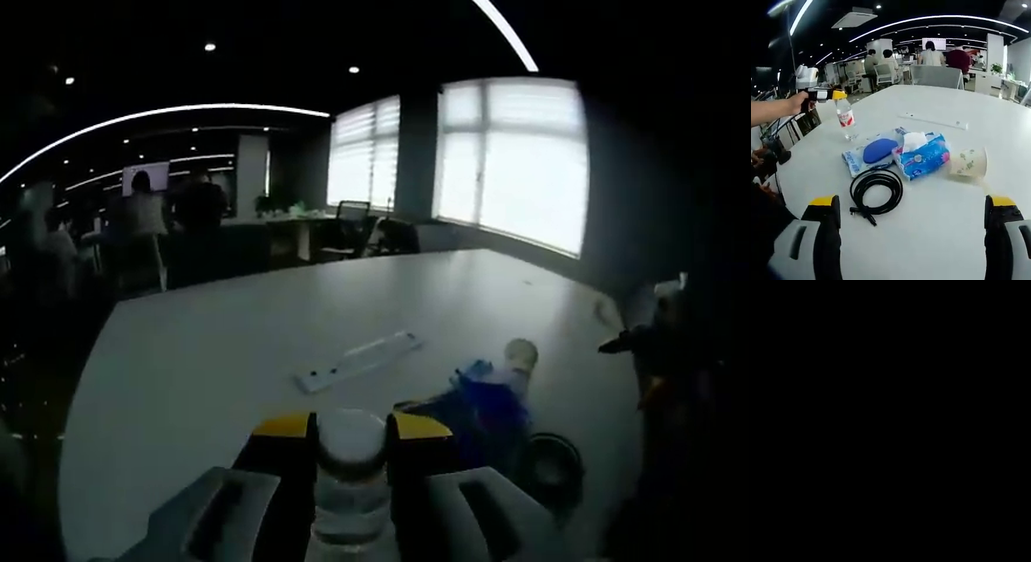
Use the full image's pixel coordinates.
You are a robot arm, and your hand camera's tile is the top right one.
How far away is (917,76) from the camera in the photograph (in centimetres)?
117.8

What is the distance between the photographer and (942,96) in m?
0.724

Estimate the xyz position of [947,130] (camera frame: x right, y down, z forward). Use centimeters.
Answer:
(20.3, -3.6, 41.1)

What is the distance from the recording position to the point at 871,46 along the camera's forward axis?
4380 mm

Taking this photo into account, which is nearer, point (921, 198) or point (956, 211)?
point (956, 211)

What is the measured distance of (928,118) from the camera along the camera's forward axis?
1.654 ft

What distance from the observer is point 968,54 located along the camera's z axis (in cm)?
176.4

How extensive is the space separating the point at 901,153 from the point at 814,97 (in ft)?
0.959

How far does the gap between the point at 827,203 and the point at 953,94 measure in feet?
2.947

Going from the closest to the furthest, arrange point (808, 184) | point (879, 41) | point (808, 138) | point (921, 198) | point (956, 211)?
1. point (956, 211)
2. point (921, 198)
3. point (808, 184)
4. point (808, 138)
5. point (879, 41)

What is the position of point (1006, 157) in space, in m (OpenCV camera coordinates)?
(0.343, 0.051, 0.251)

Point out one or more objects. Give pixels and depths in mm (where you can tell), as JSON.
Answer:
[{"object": "coiled black cable", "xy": [876, 189]}, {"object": "table", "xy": [1016, 140], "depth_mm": 288}]

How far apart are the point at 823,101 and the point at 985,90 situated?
3.130 m

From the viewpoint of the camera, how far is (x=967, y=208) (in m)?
0.186

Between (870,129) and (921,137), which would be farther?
(870,129)

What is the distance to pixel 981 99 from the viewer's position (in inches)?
24.74

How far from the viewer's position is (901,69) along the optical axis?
3482 mm

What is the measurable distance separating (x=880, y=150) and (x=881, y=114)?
0.291 m
